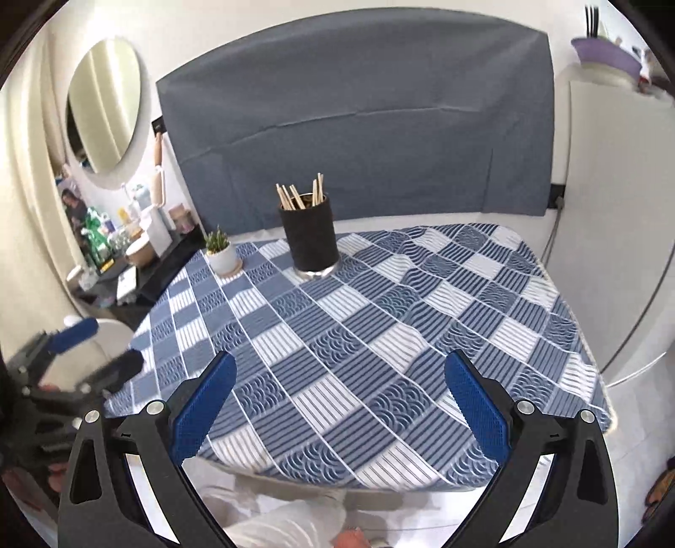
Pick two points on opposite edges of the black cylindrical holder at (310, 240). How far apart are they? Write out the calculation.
Real size ≈ 10.2 cm
Edge pixels: (286, 240), (333, 229)
Size in the image = sqrt((333 - 286)^2 + (240 - 229)^2) = 48 px
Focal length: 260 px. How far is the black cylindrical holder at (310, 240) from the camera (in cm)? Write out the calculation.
Distance from the camera = focal length * real size / size in the image = 260 * 10.2 / 48 = 55.2 cm
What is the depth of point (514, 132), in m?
0.50
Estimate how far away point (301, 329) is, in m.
0.46
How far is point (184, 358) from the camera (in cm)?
43.8
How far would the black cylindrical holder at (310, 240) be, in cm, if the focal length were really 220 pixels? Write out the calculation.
Distance from the camera = focal length * real size / size in the image = 220 * 10.2 / 48 = 46.8 cm
